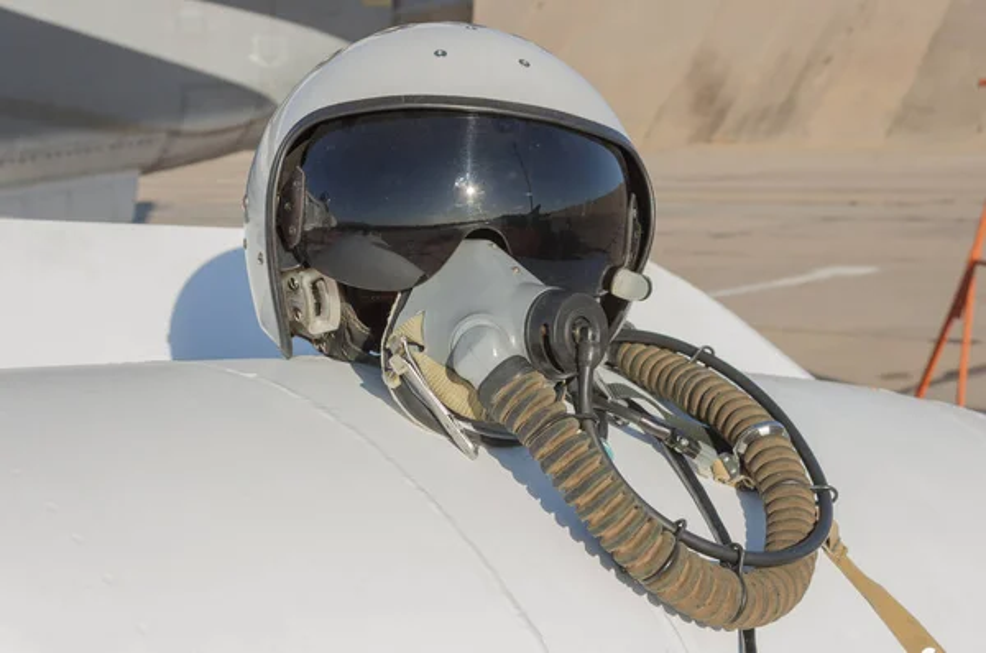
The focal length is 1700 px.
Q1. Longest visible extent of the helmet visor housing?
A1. 9.1 in.

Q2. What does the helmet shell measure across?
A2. 9.2 in.

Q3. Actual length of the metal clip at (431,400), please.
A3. 3.4 in.

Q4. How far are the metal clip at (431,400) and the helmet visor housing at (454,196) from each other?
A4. 5.5 in.

